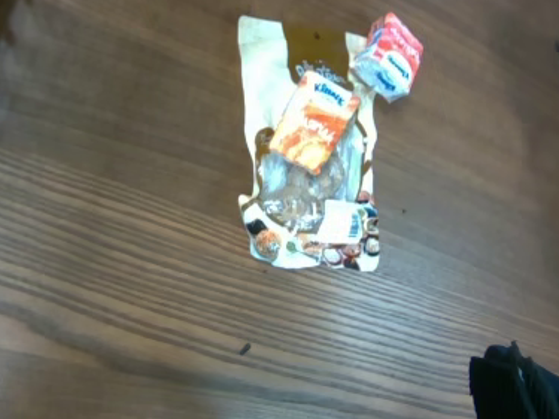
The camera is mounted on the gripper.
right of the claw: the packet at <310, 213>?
yes
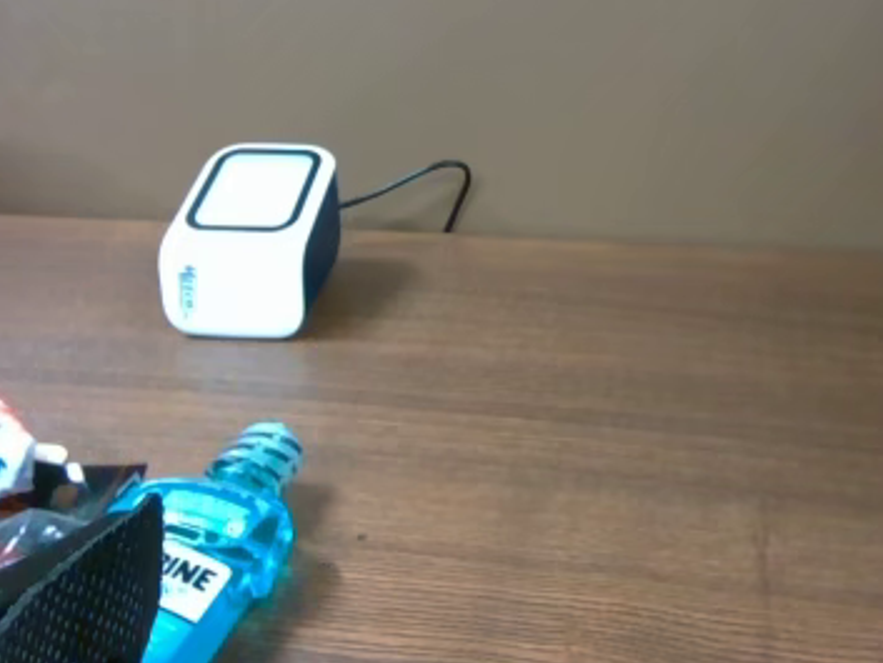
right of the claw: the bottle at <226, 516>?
no
